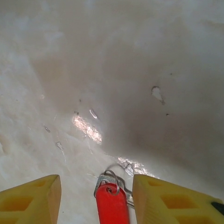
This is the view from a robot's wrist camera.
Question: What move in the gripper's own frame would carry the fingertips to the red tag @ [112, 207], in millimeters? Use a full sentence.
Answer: The fingertips will meet the red tag @ [112, 207] after a gripper-frame move of 11 millimeters right, 43 millimeters down and 19 millimeters forward.

